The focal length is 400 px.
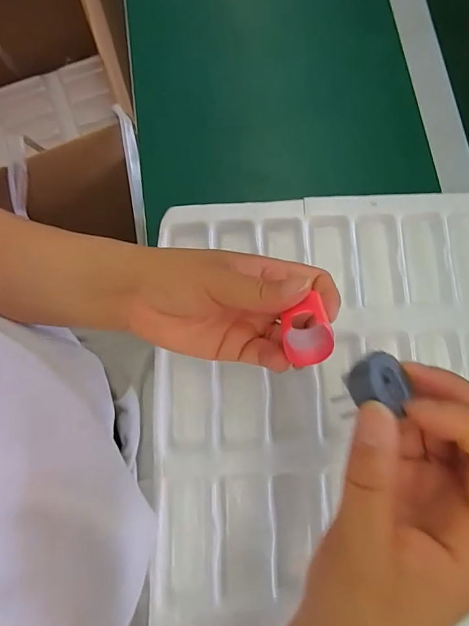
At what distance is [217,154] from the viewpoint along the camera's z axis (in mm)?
721

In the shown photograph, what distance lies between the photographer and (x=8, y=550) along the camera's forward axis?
7.81 inches

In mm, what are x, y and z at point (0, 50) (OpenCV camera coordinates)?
(-344, -398, 624)

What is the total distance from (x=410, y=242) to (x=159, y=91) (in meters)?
0.564

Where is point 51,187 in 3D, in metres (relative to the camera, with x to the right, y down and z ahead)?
(-0.175, -0.126, 0.415)

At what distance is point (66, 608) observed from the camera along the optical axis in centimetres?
22.6

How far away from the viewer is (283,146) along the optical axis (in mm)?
695

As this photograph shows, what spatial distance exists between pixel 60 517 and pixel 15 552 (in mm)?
27

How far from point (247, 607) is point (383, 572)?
228 millimetres

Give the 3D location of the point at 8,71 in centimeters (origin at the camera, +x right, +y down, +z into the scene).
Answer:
(-34.8, -38.6, 65.7)

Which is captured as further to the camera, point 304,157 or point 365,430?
point 304,157

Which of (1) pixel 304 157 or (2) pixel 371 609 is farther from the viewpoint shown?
(1) pixel 304 157

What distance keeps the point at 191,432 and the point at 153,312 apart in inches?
5.79

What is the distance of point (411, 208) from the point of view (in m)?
0.356

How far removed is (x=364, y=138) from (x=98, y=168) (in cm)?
48.4

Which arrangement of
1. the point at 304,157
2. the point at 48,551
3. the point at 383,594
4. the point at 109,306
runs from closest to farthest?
the point at 383,594 < the point at 48,551 < the point at 109,306 < the point at 304,157

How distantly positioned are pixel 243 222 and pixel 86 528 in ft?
0.838

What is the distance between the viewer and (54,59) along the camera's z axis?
2.103ft

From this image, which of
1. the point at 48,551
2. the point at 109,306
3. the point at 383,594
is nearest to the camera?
the point at 383,594

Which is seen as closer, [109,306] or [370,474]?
[370,474]

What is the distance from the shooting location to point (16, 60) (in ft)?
2.113

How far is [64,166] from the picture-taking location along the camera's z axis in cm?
40.2

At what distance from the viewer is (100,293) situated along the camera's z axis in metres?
0.269
